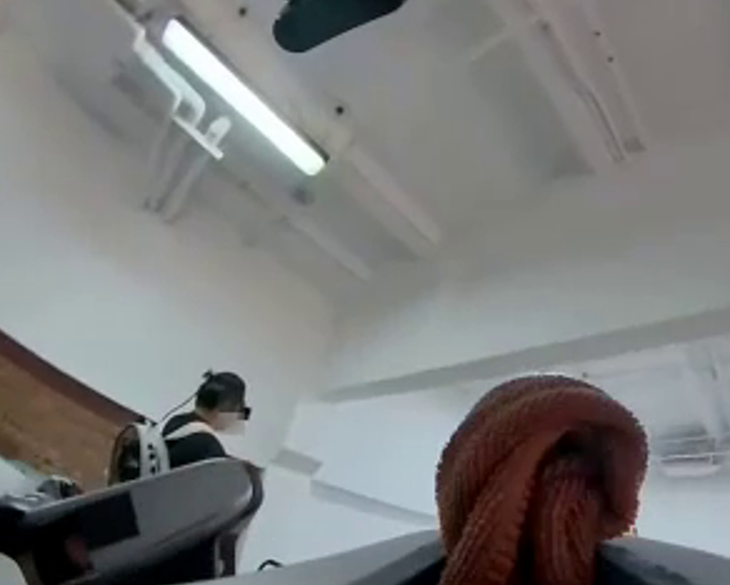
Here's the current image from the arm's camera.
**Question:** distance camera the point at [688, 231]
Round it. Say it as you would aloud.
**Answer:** One hundred thirty-six centimetres

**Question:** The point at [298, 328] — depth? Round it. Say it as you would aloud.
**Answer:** Four hundred three centimetres

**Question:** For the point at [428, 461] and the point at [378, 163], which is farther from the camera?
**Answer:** The point at [428, 461]

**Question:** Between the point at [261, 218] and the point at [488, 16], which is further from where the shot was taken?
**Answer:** The point at [261, 218]

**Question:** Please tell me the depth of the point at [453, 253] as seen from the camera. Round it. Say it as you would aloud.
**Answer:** Two hundred ninety-one centimetres

